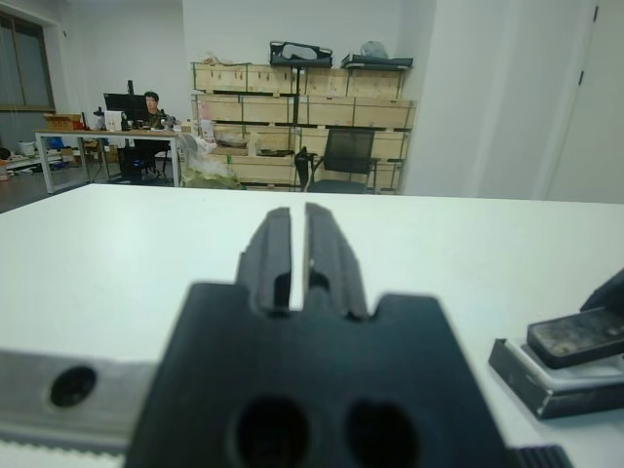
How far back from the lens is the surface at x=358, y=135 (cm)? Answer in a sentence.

Along the camera's viewing axis, the surface at x=358, y=135 is 295cm out.

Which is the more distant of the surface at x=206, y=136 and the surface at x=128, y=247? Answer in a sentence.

Of the surface at x=206, y=136 and the surface at x=128, y=247, the camera is farther from the surface at x=206, y=136.

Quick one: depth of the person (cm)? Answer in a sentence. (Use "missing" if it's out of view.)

In camera coordinates, the person has a depth of 364cm.

